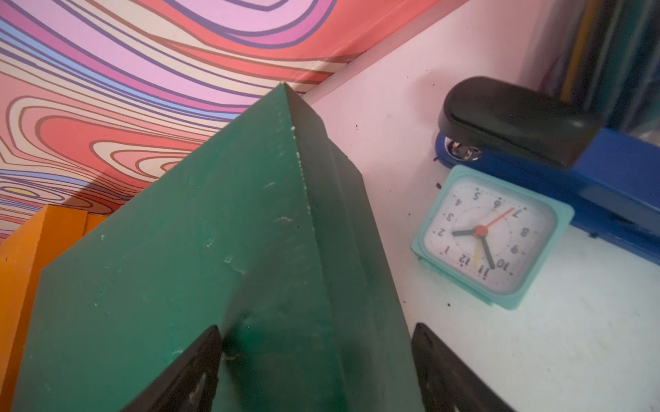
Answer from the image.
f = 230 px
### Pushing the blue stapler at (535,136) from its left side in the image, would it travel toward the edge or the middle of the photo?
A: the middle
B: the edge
B: the edge

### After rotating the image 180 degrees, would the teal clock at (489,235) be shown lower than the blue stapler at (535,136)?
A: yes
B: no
B: no

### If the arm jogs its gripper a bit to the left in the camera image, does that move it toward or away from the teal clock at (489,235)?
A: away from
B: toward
A: away from

